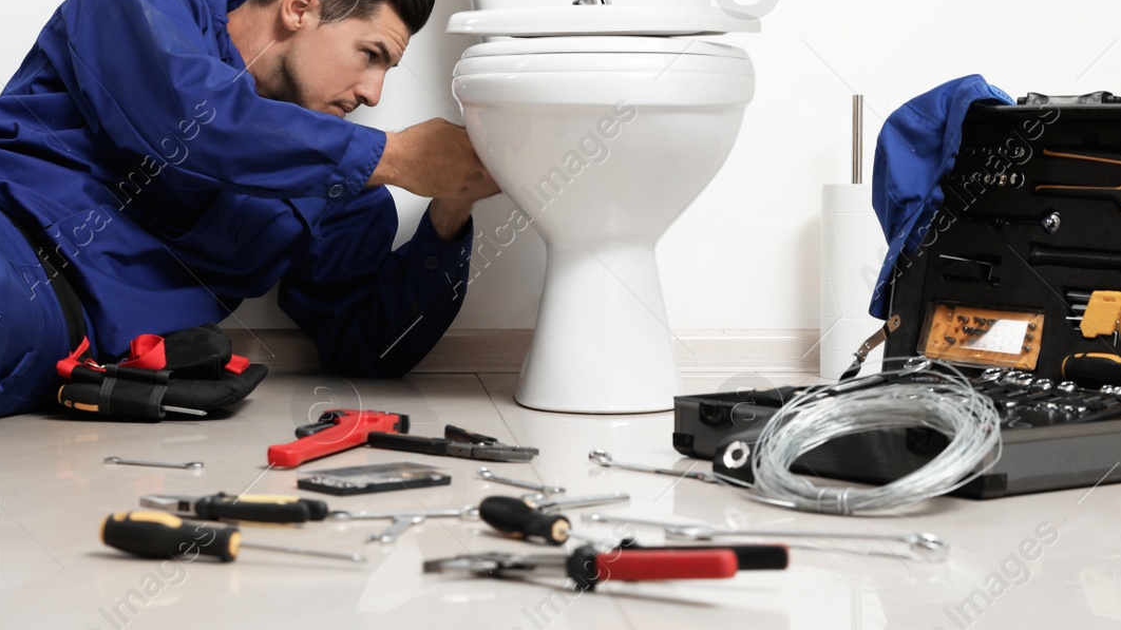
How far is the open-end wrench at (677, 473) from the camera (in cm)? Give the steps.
Edge pixels: (588, 455), (722, 482)
Physical span parallel to the image plane: about 14.8 cm
Span in pixels = sqrt((722 - 588)^2 + (482 - 455)^2) = 137 px
Focal length: about 1330 px
Depth = focal length * physical span / span in pixels = 1330 * 14.8 / 137 = 143.7 cm
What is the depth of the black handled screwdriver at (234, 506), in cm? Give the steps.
Edge pixels: (142, 505), (329, 510)
Physical span parallel to the image plane: about 15.5 cm
Span in pixels = sqrt((329 - 142)^2 + (510 - 505)^2) = 187 px
Depth = focal length * physical span / span in pixels = 1330 * 15.5 / 187 = 110.2 cm
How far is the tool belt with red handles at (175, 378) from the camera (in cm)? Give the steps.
Edge pixels: (56, 392), (268, 371)
Physical span parallel to the image plane: about 27.4 cm
Span in pixels = sqrt((268 - 56)^2 + (392 - 371)^2) = 213 px
Depth = focal length * physical span / span in pixels = 1330 * 27.4 / 213 = 171.1 cm
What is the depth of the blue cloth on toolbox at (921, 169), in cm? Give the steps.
Edge pixels: (1002, 92), (870, 315)
Physical span parallel to the image plane: about 34.7 cm
Span in pixels = sqrt((1002 - 870)^2 + (315 - 92)^2) = 259 px
Depth = focal length * physical span / span in pixels = 1330 * 34.7 / 259 = 178.2 cm
